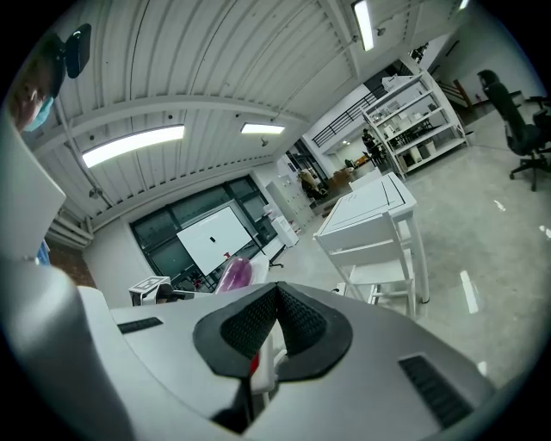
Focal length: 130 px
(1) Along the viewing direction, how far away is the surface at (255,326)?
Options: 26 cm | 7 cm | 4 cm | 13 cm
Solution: 7 cm
